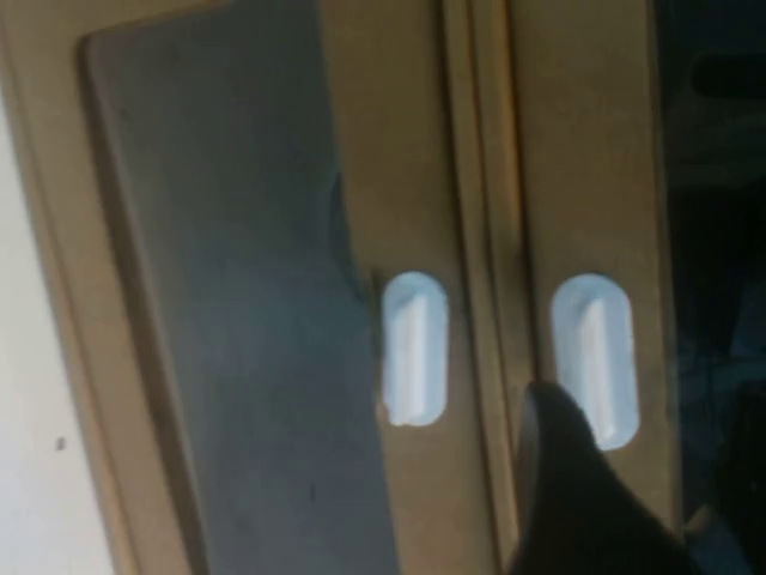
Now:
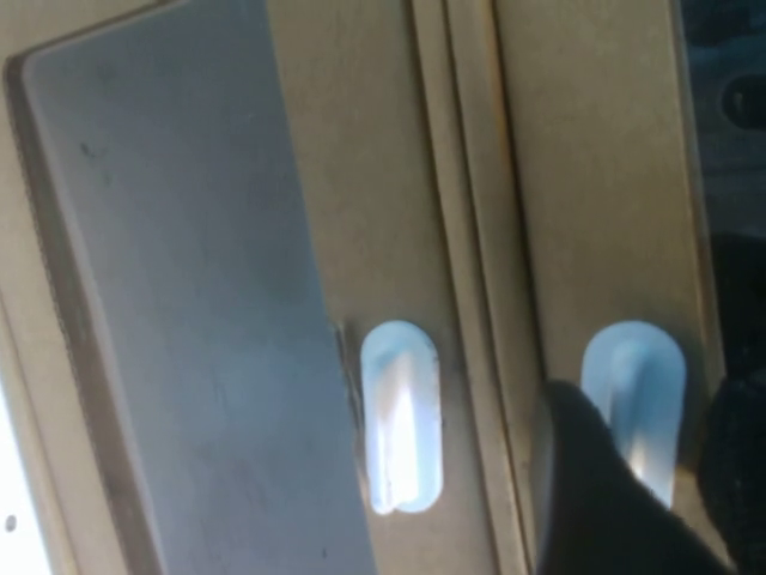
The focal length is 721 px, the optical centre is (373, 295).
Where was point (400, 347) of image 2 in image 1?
[417, 292]
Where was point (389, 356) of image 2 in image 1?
[407, 299]
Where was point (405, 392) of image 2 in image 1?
[419, 328]
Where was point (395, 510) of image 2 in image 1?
[405, 425]
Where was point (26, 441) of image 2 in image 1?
[75, 372]
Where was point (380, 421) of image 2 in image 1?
[396, 351]
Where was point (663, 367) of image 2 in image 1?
[624, 309]
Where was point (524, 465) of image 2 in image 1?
[512, 387]
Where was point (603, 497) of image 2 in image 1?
on the gripper
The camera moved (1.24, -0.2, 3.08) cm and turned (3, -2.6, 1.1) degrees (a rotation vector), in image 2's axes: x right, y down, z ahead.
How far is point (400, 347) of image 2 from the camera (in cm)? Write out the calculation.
Same point in image 1: (417, 292)
Lens distortion: small
Without the rotation = (417, 292) rotated by (-3, 2.6, -1.1) degrees = (450, 329)
Disparity in x = 450 - 400 = 50 px
Pixels from centre = 450 - 373 = 77 px
Depth = (focal length · move right - pixels from centre · move ahead) / disparity = (721 · 1.24 - 77 · 3.08) / 50 = (894.04 - 237.16) / 50 = 656.88 / 50 = 13.1 cm
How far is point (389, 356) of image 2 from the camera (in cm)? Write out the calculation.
Same point in image 1: (407, 299)
Lens distortion: small
Without the rotation = (407, 299) rotated by (-3, 2.6, -1.1) degrees = (440, 336)
Disparity in x = 440 - 389 = 51 px
Pixels from centre = 440 - 373 = 67 px
Depth = (focal length · move right - pixels from centre · move ahead) / disparity = (721 · 1.24 - 67 · 3.08) / 51 = (894.04 - 206.36) / 51 = 687.68 / 51 = 13.5 cm
